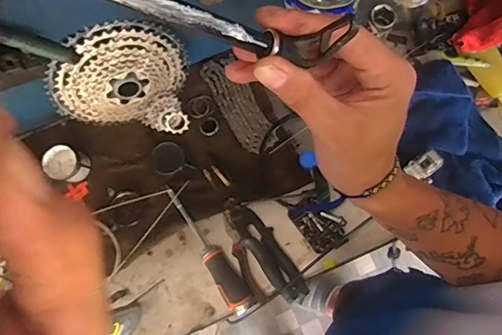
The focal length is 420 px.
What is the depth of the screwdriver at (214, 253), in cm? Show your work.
Opposite edges: (168, 188), (247, 311)
Real span parallel to the image plane ≈ 23.0 cm
Span in the image = √((247 - 168)² + (311 - 188)²) = 146 px
Distance from the camera = focal length · real span / span in the image = 420 · 23.0 / 146 = 66.2 cm
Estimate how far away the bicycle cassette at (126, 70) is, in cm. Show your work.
Opposite edges: (44, 73), (188, 73)
Real span parallel to the image plane ≈ 21.7 cm
Span in the image = 188 - 44 = 144 px
Distance from the camera = focal length · real span / span in the image = 420 · 21.7 / 144 = 63.3 cm
